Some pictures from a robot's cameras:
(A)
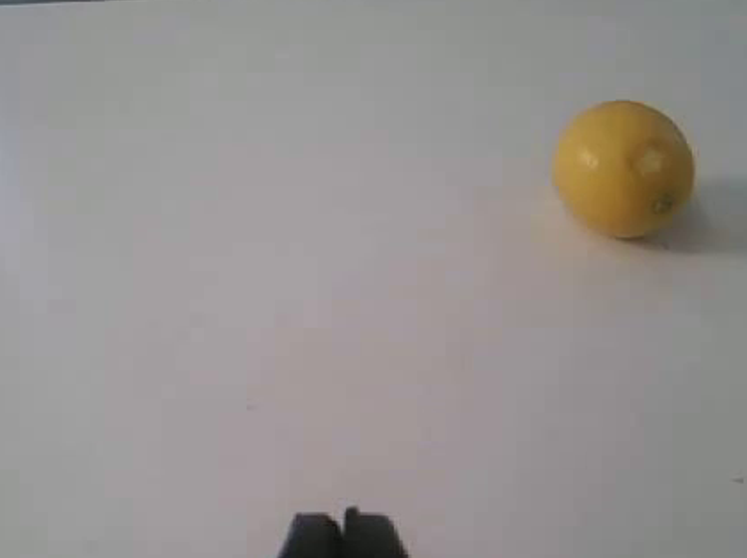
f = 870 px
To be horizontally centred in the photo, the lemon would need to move left.
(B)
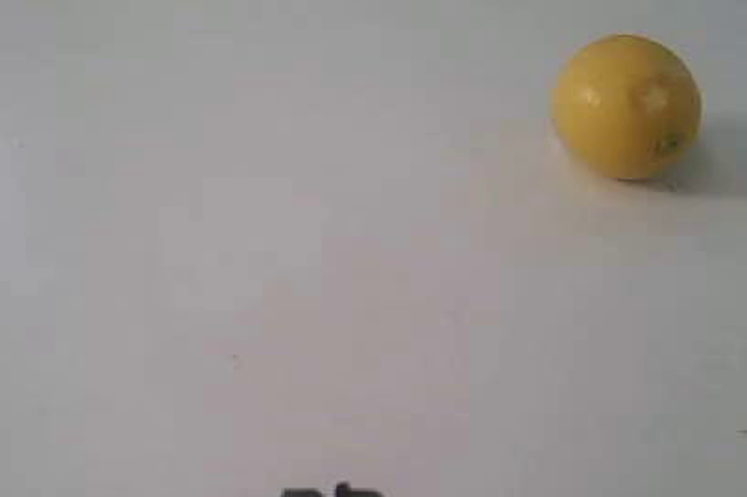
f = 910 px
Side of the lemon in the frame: right.
